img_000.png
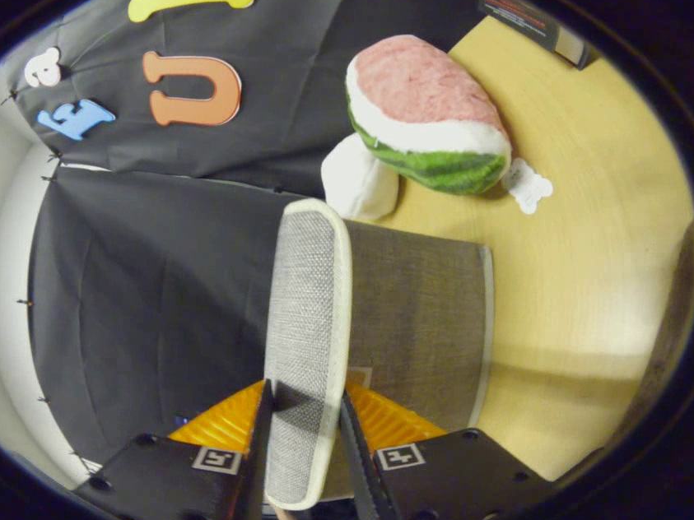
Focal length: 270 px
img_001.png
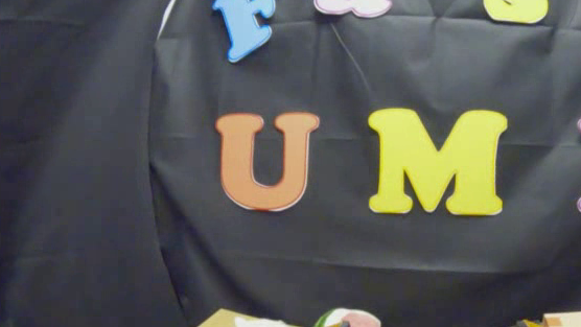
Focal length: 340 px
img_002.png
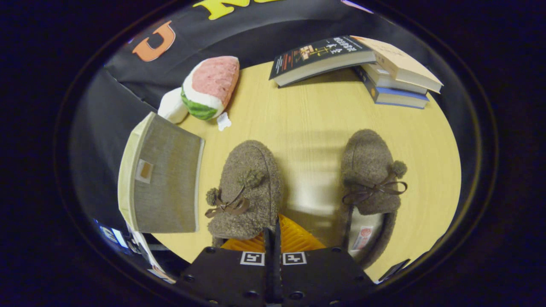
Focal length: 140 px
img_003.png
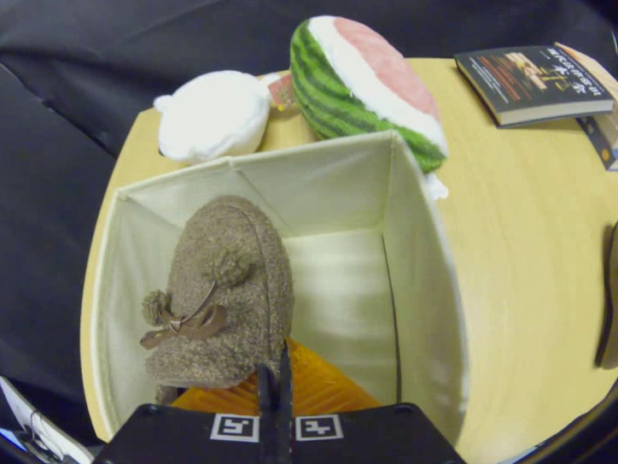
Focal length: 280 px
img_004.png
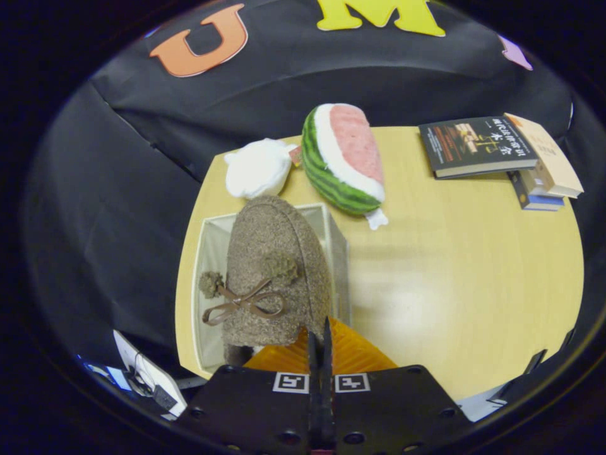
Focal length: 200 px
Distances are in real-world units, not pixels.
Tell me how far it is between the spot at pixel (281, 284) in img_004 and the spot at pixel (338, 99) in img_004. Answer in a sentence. The spot at pixel (281, 284) in img_004 and the spot at pixel (338, 99) in img_004 are 24.6 inches apart.
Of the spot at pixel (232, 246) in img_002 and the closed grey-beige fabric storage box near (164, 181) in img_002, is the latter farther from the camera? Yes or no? Yes
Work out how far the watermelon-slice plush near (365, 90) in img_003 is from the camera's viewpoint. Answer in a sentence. The watermelon-slice plush near (365, 90) in img_003 sits 8.4 inches from the camera.
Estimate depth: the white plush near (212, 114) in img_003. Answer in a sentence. The depth of the white plush near (212, 114) in img_003 is 10.5 inches.
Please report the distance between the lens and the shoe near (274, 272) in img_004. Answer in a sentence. The image puts the shoe near (274, 272) in img_004 at a depth of 4.7 inches.
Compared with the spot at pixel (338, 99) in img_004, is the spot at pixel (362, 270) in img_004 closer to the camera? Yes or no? Yes
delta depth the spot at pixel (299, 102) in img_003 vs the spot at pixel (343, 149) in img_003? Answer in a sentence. The spot at pixel (299, 102) in img_003 sits deeper in the scene than the spot at pixel (343, 149) in img_003, by 5.6 inches.
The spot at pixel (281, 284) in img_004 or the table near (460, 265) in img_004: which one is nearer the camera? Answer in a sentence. Between the table near (460, 265) in img_004 and the spot at pixel (281, 284) in img_004, the nearer to the camera turns out to be the spot at pixel (281, 284) in img_004.
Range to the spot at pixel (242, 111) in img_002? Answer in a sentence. The spot at pixel (242, 111) in img_002 lies at roughly 12.8 inches from the camera.
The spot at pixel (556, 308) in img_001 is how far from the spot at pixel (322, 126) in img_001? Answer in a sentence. The real-world distance between the spot at pixel (322, 126) in img_001 and the spot at pixel (556, 308) in img_001 is approximately 35.3 inches.
